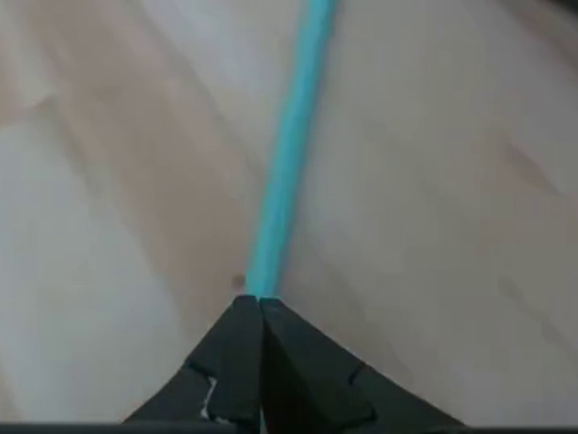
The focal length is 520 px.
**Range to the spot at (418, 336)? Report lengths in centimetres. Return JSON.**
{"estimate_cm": 11.2}

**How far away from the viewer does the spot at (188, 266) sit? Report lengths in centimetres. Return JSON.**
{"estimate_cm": 11.8}

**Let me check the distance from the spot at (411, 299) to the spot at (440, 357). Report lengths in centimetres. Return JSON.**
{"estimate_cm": 1.3}

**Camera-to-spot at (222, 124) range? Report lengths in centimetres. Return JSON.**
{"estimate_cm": 12.9}

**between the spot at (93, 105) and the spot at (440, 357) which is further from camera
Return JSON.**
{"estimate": "spot at (93, 105)"}

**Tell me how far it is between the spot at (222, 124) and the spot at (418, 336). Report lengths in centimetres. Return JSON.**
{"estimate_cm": 6.6}

